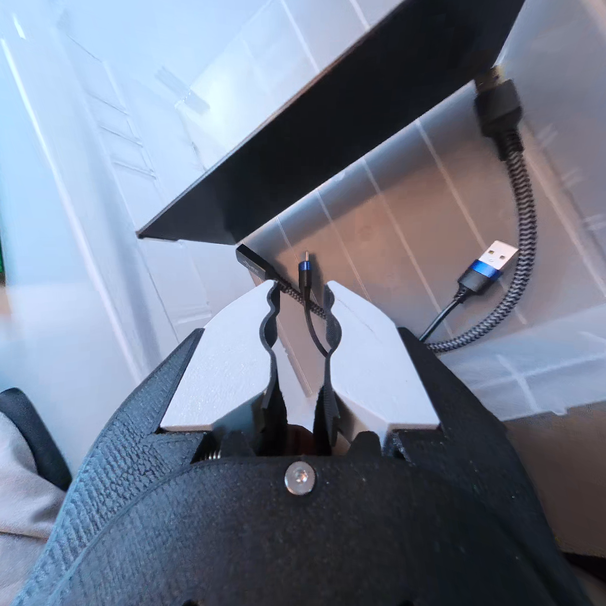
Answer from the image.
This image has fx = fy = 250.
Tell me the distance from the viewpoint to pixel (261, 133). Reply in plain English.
Pixel (261, 133) has a depth from the camera of 10.3 cm.
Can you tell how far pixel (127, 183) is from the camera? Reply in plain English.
Pixel (127, 183) is at a depth of 14.3 cm.
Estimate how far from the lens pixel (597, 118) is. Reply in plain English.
Measured from the camera, pixel (597, 118) is 9.7 cm away.
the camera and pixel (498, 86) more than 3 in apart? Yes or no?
yes
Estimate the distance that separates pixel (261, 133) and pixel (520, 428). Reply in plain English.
The Euclidean distance from pixel (261, 133) to pixel (520, 428) measures 20.0 cm.
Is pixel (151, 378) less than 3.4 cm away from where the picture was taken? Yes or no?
no
